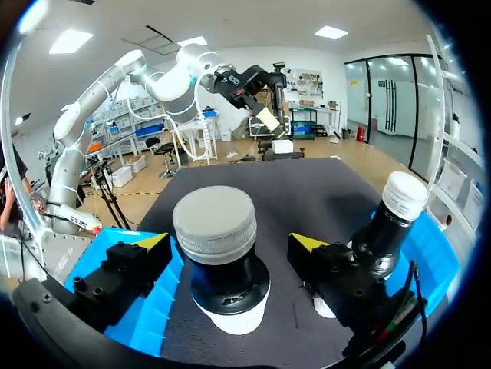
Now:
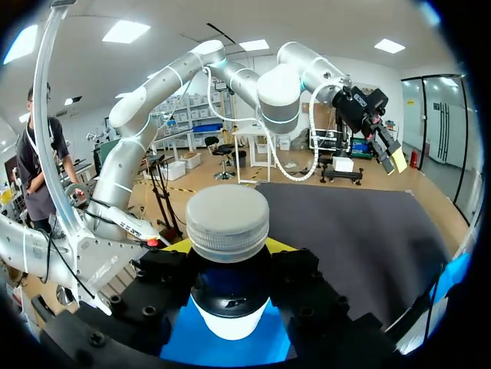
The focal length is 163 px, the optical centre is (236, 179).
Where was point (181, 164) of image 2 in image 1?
[127, 169]
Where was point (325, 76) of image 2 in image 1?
[206, 67]
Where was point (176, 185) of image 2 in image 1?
[124, 191]
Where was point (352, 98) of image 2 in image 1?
[227, 80]
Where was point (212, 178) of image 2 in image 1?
[158, 178]
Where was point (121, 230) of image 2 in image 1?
[73, 225]
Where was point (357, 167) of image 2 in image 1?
[297, 148]
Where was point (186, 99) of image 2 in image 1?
[127, 103]
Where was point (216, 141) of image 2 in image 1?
[157, 141]
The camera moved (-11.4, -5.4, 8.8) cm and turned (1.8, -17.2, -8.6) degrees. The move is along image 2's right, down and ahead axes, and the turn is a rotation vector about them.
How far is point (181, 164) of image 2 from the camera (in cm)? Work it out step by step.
Same point in image 1: (127, 169)
Lens distortion: too large to triangulate
Depth ≈ 278.4 cm
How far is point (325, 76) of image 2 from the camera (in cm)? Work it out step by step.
Same point in image 1: (206, 67)
Lens distortion: too large to triangulate
Depth ≈ 24.1 cm
